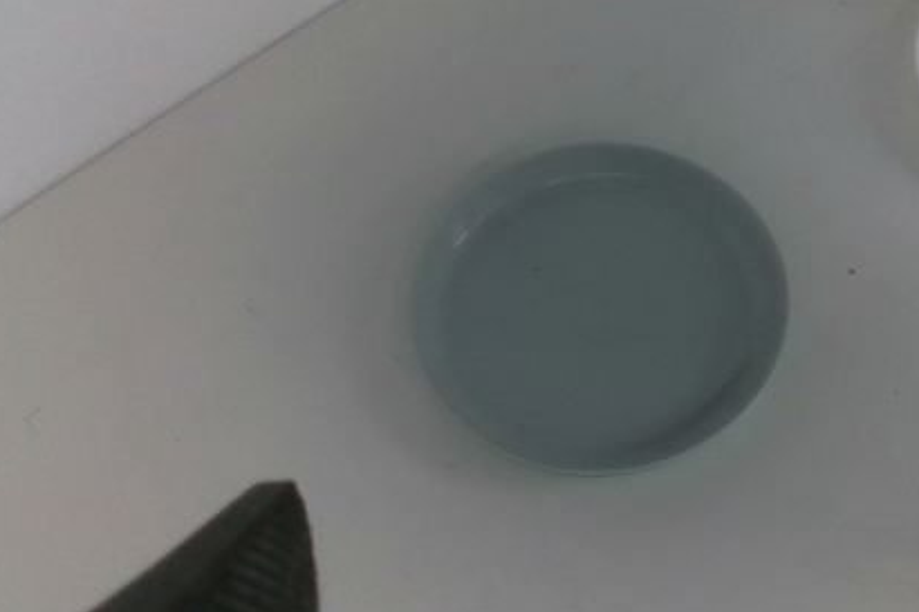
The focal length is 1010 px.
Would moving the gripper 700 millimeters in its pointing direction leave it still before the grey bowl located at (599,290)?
No
